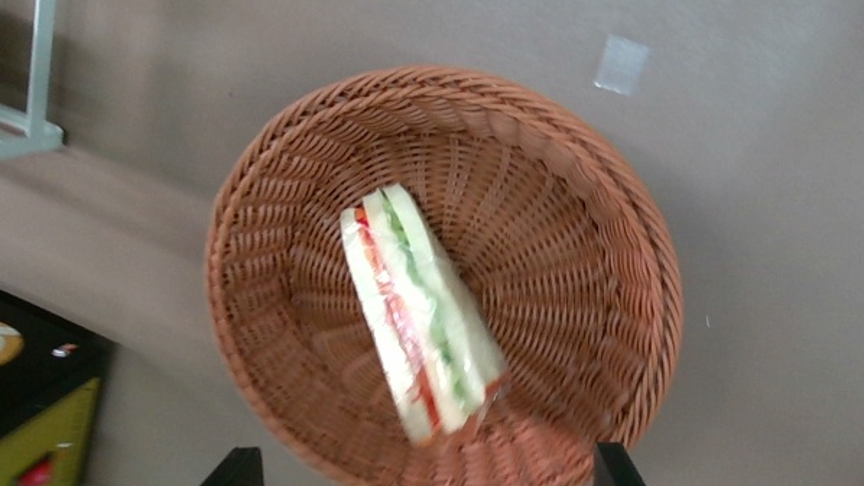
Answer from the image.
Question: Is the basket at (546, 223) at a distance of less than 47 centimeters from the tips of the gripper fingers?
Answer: Yes.

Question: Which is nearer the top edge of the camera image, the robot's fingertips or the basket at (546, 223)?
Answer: The basket at (546, 223).

